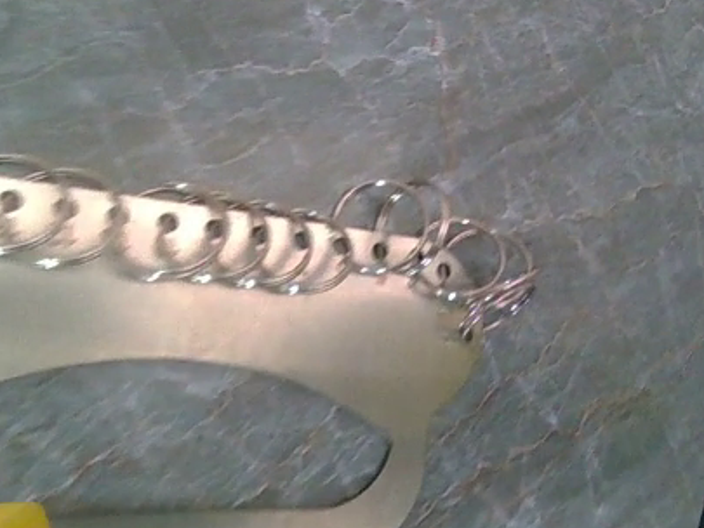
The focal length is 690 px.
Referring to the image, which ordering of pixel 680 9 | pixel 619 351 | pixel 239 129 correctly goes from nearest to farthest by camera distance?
pixel 239 129 → pixel 619 351 → pixel 680 9

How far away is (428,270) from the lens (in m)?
0.172

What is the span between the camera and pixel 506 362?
0.181 m

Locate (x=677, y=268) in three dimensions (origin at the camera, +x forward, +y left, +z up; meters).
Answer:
(0.210, -0.101, -0.001)

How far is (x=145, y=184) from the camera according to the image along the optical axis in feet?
0.477

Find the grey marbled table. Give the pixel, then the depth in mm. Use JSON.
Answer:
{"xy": [598, 58], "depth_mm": 203}

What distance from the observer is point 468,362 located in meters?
0.175

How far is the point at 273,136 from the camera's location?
0.158 m

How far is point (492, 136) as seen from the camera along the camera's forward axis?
7.26 inches

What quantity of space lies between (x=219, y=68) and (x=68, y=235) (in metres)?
0.050

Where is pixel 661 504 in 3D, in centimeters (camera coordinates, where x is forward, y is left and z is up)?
(20.0, -9.2, -7.1)

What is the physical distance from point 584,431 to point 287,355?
9.1 centimetres

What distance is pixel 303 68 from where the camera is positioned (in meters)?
0.163

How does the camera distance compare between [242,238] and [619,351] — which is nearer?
[242,238]

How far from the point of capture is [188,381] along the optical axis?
146mm

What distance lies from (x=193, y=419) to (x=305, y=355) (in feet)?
0.093

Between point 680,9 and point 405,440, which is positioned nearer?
point 405,440

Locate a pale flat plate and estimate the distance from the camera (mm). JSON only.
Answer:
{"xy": [26, 311], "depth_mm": 134}
